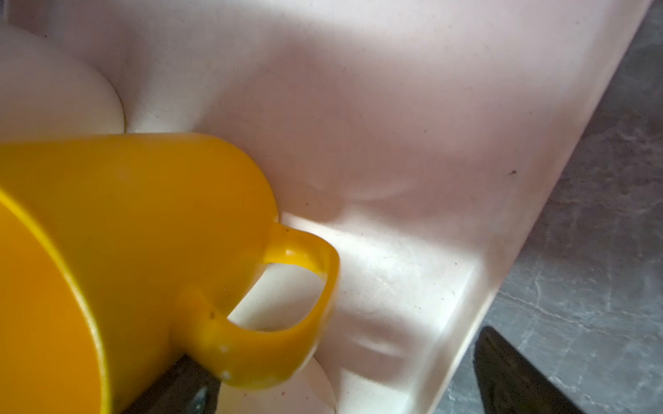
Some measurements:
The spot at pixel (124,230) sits 7.2 centimetres from the camera.
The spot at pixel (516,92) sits 11.6 centimetres from the camera.
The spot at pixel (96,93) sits 14.2 centimetres from the camera.
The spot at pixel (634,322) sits 13.2 centimetres from the camera.
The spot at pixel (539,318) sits 14.1 centimetres from the camera.
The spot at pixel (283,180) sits 15.0 centimetres from the camera.
